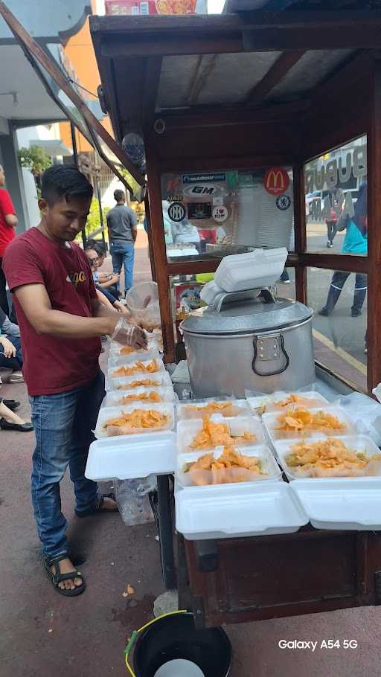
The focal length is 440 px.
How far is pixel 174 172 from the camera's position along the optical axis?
2.97m

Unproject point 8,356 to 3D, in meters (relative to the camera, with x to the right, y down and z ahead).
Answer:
(-2.12, 0.21, 5.18)

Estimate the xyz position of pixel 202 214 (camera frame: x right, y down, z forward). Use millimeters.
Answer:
(81, -875, 3139)

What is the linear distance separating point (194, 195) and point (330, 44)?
58.3 inches

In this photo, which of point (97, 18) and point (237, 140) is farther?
point (237, 140)

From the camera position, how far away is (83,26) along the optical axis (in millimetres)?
5828

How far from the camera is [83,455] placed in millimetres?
3012

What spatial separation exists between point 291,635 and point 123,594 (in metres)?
0.93

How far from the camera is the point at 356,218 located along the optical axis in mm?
2383

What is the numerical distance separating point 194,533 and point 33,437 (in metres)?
3.59

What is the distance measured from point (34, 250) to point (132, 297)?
120 centimetres

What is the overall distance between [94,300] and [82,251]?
0.33 metres

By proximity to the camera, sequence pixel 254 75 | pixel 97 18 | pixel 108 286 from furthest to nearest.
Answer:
pixel 108 286 → pixel 254 75 → pixel 97 18

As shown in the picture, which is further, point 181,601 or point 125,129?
point 125,129

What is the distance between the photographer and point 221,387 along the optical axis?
82.1 inches

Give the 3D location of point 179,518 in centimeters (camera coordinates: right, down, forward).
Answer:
(-3, 51, 126)

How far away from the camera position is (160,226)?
295 cm

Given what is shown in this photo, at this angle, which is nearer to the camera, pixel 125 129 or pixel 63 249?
pixel 63 249

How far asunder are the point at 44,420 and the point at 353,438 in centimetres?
159

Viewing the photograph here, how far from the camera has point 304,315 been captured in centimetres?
211

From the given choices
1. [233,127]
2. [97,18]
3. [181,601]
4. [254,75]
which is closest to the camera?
[97,18]

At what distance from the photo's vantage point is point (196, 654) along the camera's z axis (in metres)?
1.91

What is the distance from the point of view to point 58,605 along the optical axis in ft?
8.05
